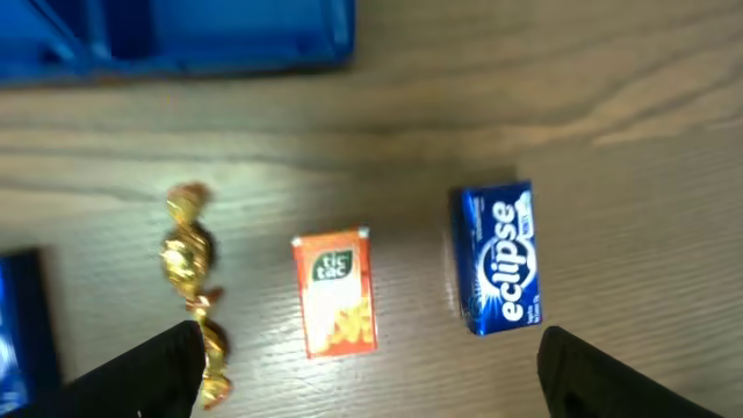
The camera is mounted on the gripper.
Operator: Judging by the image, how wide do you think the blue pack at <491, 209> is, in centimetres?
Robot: The width of the blue pack at <491, 209> is 3.9 cm.
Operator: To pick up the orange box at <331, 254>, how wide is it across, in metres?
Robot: The physical width of the orange box at <331, 254> comes out to 0.034 m.
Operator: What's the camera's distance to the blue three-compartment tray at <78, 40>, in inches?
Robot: In this image, the depth of the blue three-compartment tray at <78, 40> is roughly 5.3 in.
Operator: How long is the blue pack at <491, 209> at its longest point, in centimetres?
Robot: In the real world, the longest dimension of the blue pack at <491, 209> is about 7.1 cm.
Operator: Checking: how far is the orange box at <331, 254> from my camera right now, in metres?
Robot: Seen from the camera, the orange box at <331, 254> lies at a depth of 0.180 m.
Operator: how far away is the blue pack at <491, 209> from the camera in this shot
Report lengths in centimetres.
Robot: In this image, the depth of the blue pack at <491, 209> is roughly 18.1 cm.
